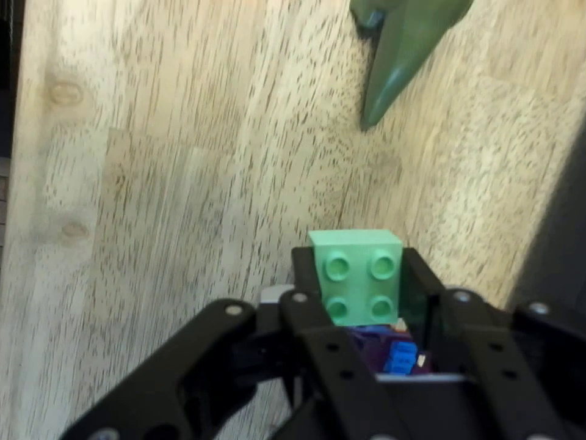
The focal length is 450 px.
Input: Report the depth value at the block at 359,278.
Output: about 0.16 m
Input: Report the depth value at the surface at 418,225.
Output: about 0.27 m
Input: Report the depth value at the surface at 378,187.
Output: about 0.26 m
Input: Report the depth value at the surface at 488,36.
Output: about 0.26 m
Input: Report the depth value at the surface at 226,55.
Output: about 0.23 m
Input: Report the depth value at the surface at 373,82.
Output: about 0.23 m
